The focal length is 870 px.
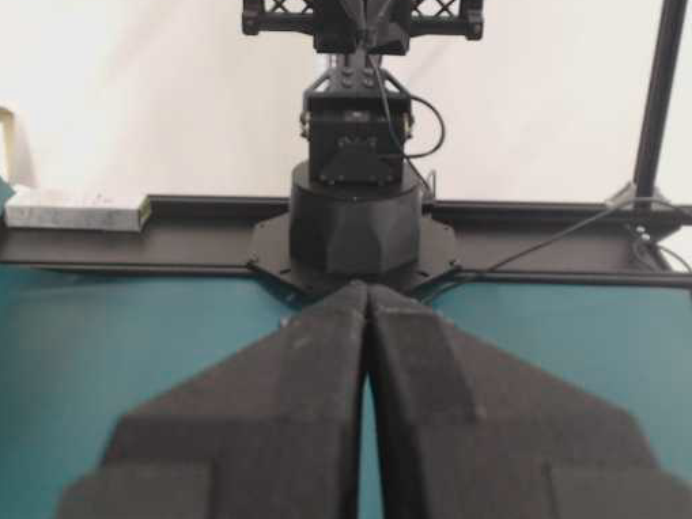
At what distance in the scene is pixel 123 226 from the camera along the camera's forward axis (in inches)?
31.87

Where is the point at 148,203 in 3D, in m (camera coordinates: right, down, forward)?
(-0.191, -0.055, 0.835)

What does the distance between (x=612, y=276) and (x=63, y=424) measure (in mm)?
454

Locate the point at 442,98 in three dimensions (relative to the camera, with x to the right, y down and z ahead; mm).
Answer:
(140, -235, 1262)

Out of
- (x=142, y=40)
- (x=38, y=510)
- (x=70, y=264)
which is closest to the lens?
(x=38, y=510)

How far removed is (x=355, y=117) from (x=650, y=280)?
0.926 ft

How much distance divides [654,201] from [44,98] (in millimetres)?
891

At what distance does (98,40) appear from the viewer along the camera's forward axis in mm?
1231

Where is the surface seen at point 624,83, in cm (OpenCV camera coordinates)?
(39.8, -25.1, 124.0)

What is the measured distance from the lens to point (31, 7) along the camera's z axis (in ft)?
3.975

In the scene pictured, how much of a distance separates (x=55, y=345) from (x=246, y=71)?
691 millimetres

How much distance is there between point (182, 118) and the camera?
4.214ft

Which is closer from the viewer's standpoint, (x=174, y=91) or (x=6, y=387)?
(x=6, y=387)

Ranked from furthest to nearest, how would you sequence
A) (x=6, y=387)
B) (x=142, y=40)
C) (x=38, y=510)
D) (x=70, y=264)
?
(x=142, y=40)
(x=70, y=264)
(x=6, y=387)
(x=38, y=510)

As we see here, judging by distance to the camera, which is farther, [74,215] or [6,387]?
[74,215]

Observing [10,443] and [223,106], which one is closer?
[10,443]

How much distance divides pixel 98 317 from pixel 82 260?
3.88 inches

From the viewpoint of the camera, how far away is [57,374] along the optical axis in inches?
24.18

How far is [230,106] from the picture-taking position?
1272 millimetres

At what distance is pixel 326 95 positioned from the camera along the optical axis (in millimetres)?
711

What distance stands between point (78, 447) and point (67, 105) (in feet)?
2.787

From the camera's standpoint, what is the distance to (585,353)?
0.644m

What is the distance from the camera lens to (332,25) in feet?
2.066
